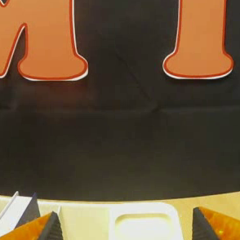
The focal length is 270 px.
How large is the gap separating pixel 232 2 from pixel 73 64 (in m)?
0.370

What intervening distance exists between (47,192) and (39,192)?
0.023 meters

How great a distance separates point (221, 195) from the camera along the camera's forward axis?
2.262 feet

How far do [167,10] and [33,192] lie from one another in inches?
24.20

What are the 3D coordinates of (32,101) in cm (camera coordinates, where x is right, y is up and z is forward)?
(-19.4, 4.4, 55.4)

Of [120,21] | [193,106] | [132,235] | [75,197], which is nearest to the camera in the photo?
[132,235]

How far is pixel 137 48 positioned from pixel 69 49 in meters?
0.137

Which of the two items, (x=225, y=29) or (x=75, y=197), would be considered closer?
(x=225, y=29)

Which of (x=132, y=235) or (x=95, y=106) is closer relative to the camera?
(x=132, y=235)

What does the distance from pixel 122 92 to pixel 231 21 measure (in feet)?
0.967

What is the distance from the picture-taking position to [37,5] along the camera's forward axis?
0.460 metres

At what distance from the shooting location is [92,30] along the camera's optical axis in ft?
1.606

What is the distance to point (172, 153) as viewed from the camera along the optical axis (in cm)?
61.9

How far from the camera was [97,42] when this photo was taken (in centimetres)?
50.1

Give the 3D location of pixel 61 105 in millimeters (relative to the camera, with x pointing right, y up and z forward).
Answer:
(-127, 34, 559)

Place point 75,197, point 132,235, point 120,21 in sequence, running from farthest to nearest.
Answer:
point 75,197 > point 120,21 > point 132,235

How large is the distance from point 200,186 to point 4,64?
59.5 cm

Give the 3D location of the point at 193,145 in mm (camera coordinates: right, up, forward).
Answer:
(177, -72, 610)

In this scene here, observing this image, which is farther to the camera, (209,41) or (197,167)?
(197,167)

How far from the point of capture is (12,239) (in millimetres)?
112

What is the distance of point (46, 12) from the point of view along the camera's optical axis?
466 millimetres

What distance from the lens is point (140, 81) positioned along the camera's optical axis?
0.537m

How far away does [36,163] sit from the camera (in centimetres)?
63.1
